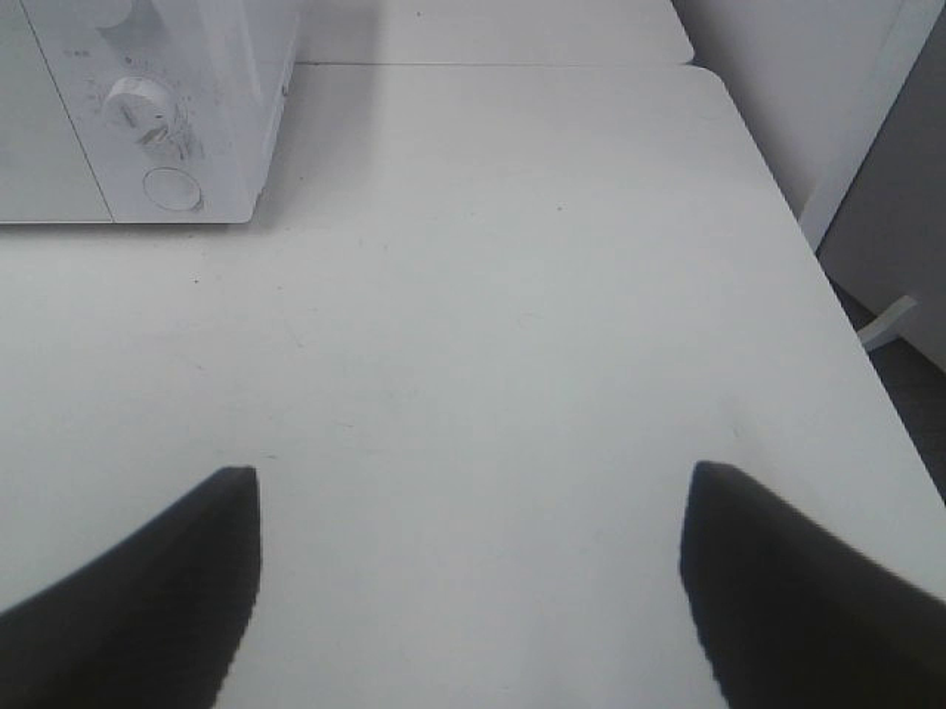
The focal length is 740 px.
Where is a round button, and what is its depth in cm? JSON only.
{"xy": [172, 188], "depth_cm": 48.9}
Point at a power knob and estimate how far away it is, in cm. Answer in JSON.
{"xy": [142, 111], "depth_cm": 42.9}
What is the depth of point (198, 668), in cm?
9.5
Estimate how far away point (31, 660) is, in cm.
6.6
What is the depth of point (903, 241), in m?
1.320
